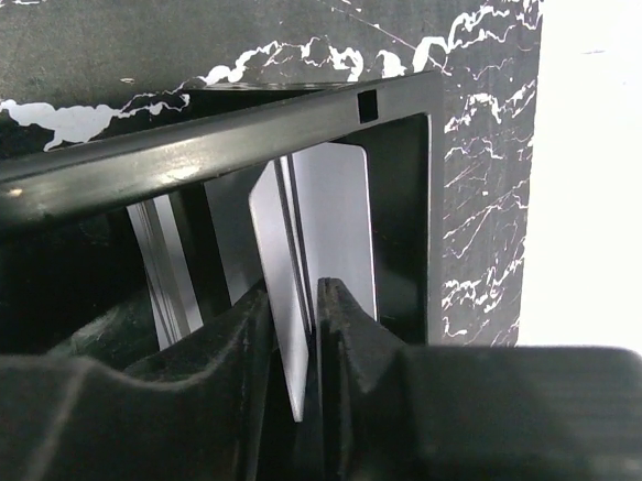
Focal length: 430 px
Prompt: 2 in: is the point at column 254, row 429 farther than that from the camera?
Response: yes

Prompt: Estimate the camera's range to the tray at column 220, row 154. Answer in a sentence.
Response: Along the camera's viewing axis, the tray at column 220, row 154 is 3.0 in out.

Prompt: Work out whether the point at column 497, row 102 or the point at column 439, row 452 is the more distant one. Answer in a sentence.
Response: Of the point at column 497, row 102 and the point at column 439, row 452, the one farther from the camera is the point at column 497, row 102.

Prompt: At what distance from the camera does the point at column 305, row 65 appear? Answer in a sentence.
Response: The point at column 305, row 65 is at a depth of 7.2 in.

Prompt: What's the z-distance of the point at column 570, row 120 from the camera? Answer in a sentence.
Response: The distance between the lens and the point at column 570, row 120 is 14.8 in.

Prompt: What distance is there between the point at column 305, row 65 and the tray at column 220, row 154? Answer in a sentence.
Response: The distance separating the point at column 305, row 65 and the tray at column 220, row 154 is roughly 4.8 in.

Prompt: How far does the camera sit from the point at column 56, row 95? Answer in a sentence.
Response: Looking through the camera, the point at column 56, row 95 is about 4.8 in away.

